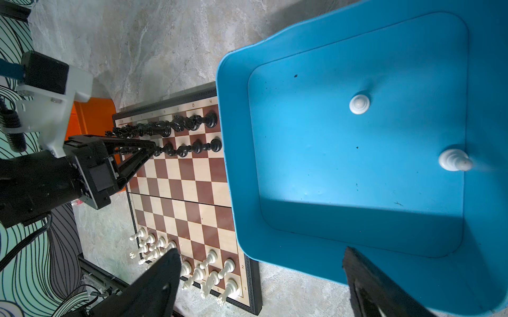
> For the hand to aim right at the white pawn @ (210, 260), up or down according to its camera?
down
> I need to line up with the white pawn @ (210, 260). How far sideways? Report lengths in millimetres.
left: 73
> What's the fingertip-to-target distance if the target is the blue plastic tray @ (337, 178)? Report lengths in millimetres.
119
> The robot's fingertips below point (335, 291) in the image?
no
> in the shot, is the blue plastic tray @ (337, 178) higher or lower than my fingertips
higher
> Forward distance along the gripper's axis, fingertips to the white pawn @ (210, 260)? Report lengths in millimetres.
112
